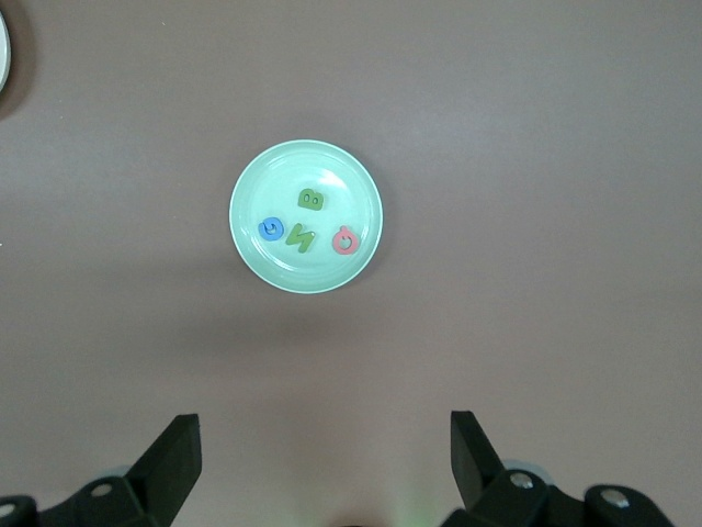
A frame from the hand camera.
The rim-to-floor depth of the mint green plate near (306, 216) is 2.1 centimeters.
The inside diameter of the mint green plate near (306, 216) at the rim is 18.6 centimeters.
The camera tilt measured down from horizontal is 80 deg.
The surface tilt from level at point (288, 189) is 1 deg.
